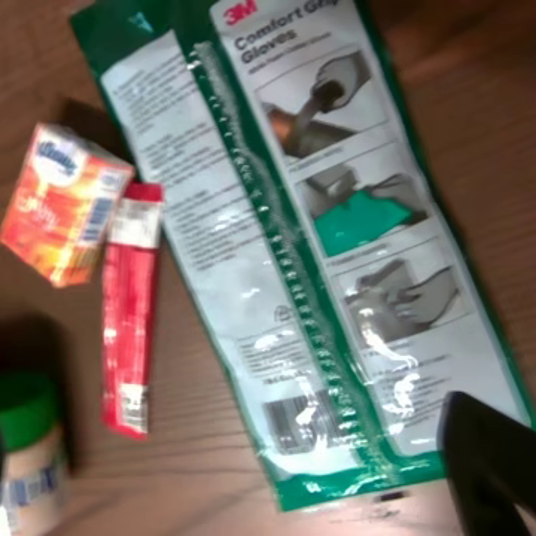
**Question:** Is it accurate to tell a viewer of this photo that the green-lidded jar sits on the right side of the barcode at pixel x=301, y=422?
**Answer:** no

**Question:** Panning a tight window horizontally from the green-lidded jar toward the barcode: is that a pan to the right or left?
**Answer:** right

